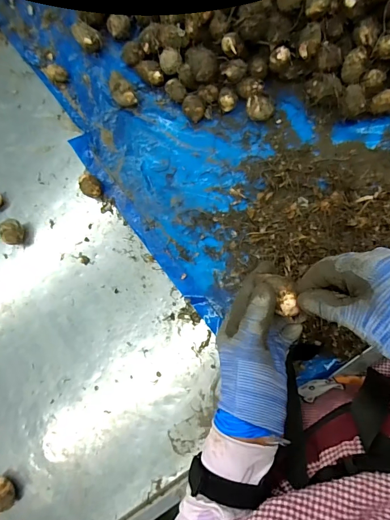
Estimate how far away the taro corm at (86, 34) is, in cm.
60.8
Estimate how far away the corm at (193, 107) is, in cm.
56.9
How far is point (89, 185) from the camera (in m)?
0.582
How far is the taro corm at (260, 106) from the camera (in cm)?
55.5
